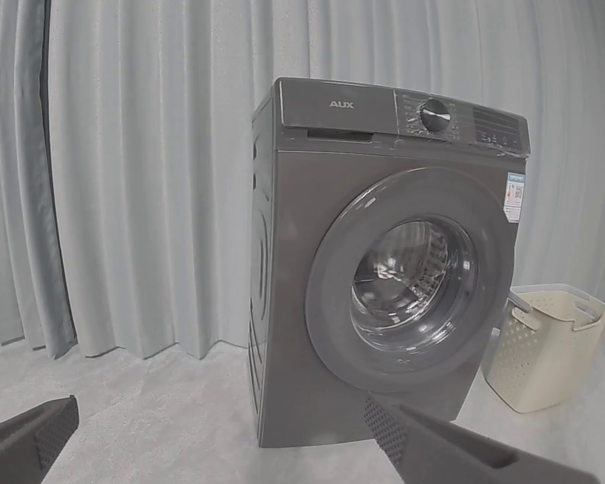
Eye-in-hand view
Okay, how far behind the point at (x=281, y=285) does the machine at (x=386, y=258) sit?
21.5 centimetres
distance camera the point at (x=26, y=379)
70.0 centimetres
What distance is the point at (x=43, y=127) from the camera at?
70.7 centimetres
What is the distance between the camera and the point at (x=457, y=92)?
105.9 centimetres
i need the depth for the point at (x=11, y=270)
77.7 centimetres
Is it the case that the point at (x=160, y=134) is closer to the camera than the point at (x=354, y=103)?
no
